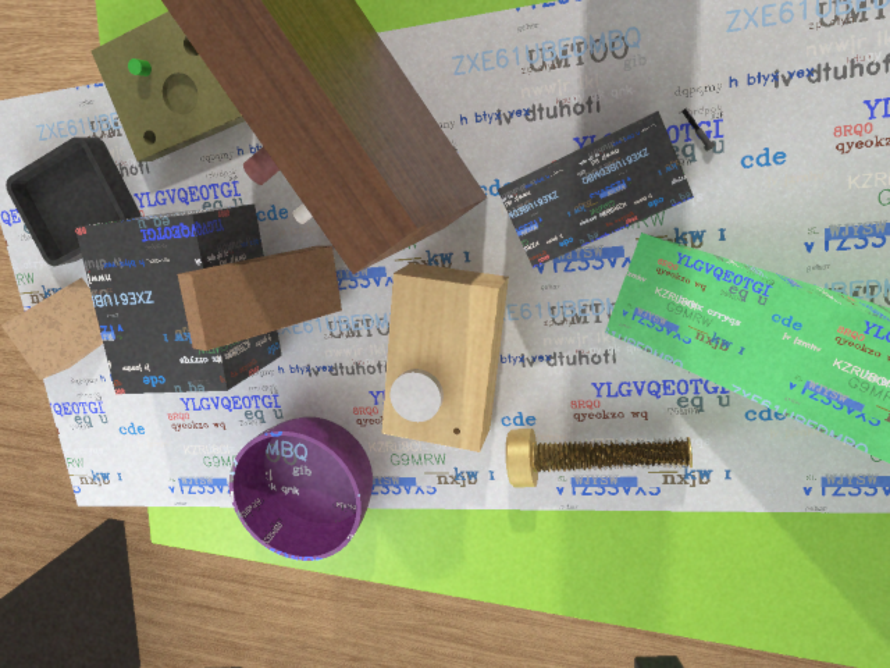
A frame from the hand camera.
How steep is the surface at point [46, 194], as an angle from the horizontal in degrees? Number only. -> 0
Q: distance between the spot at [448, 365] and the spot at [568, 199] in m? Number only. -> 0.125
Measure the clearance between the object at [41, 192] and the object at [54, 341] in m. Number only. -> 0.012
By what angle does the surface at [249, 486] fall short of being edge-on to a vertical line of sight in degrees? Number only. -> 7
